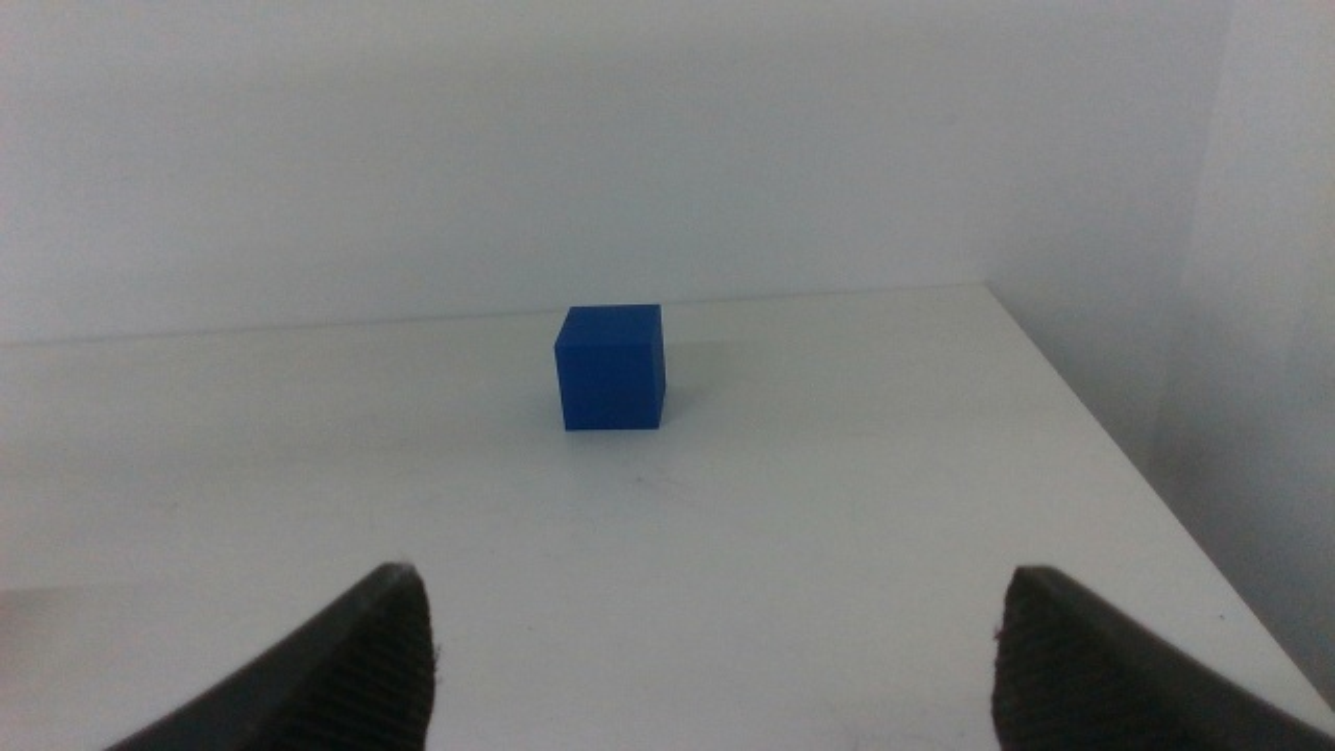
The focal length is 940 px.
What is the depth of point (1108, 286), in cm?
65.2
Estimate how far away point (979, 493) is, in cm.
42.0
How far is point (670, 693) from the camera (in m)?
0.33
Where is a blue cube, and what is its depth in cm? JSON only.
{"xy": [610, 341], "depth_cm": 47.3}
